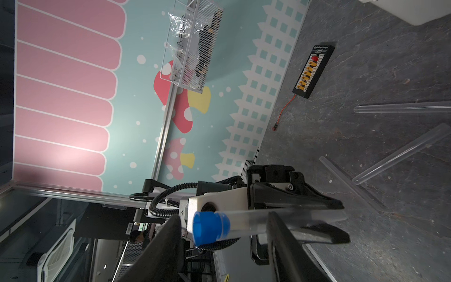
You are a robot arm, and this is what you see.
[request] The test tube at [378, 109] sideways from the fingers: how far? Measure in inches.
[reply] Right: 12.0in.
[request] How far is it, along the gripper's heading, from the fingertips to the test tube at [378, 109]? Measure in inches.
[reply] 9.4in.
